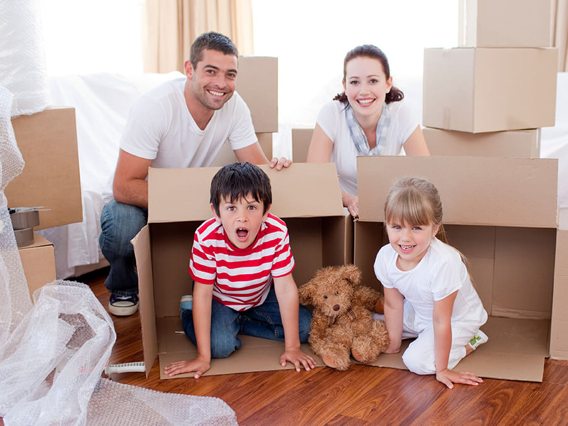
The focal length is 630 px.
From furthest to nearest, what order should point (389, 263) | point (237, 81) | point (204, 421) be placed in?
point (237, 81)
point (389, 263)
point (204, 421)

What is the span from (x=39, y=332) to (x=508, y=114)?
4.75ft

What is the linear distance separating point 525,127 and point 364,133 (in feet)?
1.70

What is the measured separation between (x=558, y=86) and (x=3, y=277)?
2.41m

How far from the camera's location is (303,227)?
69.6 inches

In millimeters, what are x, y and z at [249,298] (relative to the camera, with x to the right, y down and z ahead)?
(-82, 205, 1507)

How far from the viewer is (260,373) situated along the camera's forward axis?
138cm

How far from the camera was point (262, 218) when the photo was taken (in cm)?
138

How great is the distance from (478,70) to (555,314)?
78cm

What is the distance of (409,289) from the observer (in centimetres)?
139

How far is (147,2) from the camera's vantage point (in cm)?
325

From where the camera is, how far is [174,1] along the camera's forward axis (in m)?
3.29

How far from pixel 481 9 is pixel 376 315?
0.95 meters

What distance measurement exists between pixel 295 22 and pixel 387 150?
182cm

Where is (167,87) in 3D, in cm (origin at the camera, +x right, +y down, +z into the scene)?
(-32, -35, 176)

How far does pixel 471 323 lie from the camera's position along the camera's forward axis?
142 cm

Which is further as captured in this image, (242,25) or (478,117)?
(242,25)

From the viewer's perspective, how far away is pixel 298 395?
4.19 ft

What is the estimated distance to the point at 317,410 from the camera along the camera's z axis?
1220 millimetres

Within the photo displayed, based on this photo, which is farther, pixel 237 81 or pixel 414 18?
pixel 414 18

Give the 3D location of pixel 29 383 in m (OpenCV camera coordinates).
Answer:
(-0.48, 0.32, 1.18)

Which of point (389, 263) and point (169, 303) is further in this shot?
point (169, 303)

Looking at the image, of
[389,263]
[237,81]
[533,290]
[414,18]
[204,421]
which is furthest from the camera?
[414,18]
